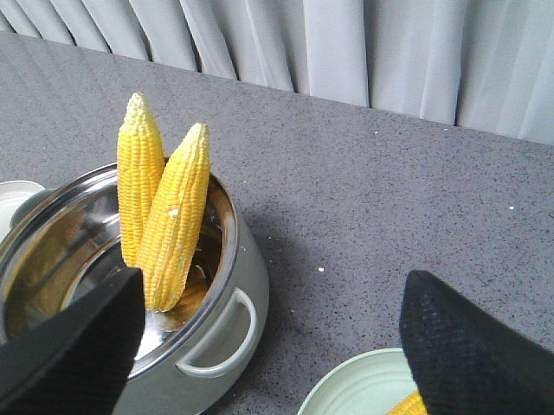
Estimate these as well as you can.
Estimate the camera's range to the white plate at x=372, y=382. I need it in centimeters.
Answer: Maybe 38.1 centimeters.
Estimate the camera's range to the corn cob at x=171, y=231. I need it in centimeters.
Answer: Maybe 37.8 centimeters.
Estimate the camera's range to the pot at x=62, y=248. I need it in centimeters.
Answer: Maybe 44.4 centimeters.
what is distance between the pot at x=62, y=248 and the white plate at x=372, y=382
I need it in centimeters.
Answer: 33.1 centimeters or so.
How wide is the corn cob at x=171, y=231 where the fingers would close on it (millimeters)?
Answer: Around 46 millimeters across.
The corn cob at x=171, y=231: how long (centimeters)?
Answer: Somewhere around 17.4 centimeters.
